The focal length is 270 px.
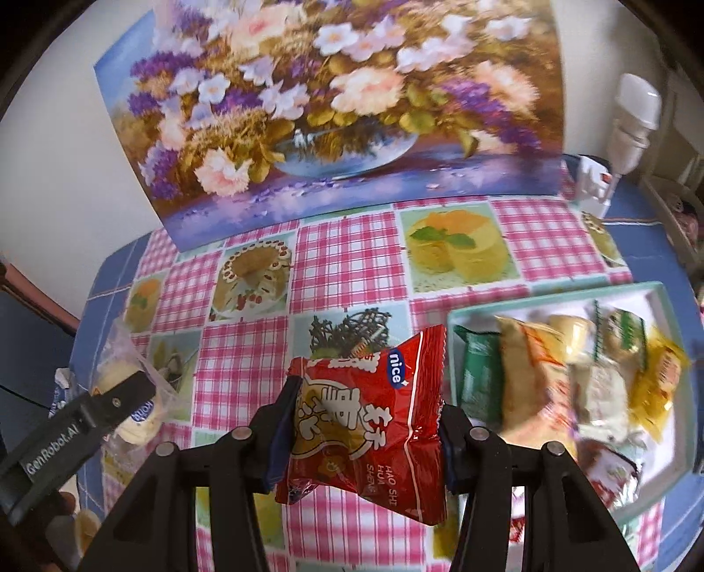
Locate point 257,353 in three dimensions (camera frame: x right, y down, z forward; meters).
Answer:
(-0.105, 0.046, 0.270)

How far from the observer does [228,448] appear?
0.219ft

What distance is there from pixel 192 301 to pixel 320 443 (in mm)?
331

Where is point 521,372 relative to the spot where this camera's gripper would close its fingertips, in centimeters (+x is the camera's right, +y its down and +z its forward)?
(11.0, 0.6, 2.5)

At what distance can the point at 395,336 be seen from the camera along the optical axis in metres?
0.245

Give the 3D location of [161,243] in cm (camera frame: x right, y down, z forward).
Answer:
(-39.2, -13.2, 42.8)

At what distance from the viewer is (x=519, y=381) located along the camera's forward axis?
15.3 cm

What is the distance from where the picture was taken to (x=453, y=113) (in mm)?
223

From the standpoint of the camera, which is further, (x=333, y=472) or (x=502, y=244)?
(x=502, y=244)

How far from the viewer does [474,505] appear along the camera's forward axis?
1.86 inches

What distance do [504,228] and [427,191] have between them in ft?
0.339

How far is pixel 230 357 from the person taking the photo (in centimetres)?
27.5

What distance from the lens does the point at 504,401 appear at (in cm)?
16.6

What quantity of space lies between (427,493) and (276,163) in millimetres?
339

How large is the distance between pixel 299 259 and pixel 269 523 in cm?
29.1

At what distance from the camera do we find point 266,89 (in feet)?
0.691

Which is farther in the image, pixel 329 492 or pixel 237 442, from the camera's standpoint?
pixel 329 492

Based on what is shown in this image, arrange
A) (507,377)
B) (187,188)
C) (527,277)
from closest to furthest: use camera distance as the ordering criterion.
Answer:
(507,377) < (527,277) < (187,188)

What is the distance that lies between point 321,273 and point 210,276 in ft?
0.569

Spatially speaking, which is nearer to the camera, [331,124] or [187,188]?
[331,124]

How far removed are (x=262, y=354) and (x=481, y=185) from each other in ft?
1.062

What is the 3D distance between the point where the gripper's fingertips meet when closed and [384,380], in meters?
0.044

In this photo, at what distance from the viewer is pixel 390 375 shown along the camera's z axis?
89 millimetres

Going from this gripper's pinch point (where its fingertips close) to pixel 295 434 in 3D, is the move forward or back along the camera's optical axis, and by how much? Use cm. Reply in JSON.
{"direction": "back", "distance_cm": 4.0}

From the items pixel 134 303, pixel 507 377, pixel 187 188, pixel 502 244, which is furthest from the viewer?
pixel 134 303

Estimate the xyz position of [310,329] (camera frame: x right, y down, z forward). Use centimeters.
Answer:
(-4.6, 2.0, 26.8)

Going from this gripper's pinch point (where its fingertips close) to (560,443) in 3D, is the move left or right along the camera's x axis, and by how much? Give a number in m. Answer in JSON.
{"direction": "right", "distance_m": 0.065}
